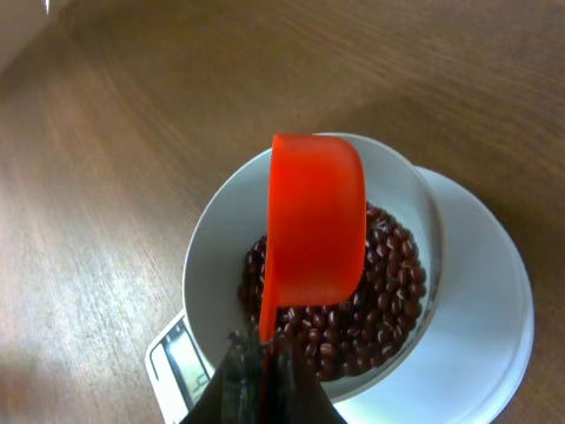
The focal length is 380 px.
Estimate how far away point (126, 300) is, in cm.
31.9
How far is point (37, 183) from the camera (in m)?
0.480
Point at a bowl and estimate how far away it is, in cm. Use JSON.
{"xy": [231, 227], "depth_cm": 20.8}
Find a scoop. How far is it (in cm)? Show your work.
Location: (317, 186)
Edges: (310, 305), (322, 136)
Apparent size = sqrt((322 - 310)^2 + (305 - 136)^2) = 169 px
Real size: about 5.0 cm
Depth = focal length * real size / apparent size = 380 * 5.0 / 169 = 11.2 cm
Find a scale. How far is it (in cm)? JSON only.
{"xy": [453, 383], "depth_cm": 15.7}
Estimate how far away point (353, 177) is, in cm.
10.8
